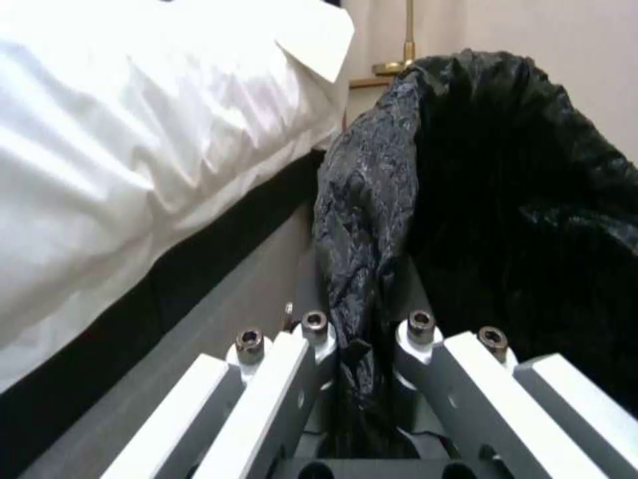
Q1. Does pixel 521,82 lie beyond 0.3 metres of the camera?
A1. No

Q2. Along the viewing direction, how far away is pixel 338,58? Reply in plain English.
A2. The distance from the camera to pixel 338,58 is 0.702 metres.

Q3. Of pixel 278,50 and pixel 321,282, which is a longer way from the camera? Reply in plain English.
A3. Of pixel 278,50 and pixel 321,282, the camera is farther from pixel 278,50.

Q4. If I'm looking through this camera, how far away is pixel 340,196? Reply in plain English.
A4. The z-distance from the camera to pixel 340,196 is 0.110 metres.

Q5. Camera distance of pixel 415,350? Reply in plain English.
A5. From the viewpoint of this photo, pixel 415,350 is 0.090 metres away.

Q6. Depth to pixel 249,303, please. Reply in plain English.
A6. Seen from the camera, pixel 249,303 lies at a depth of 0.664 metres.

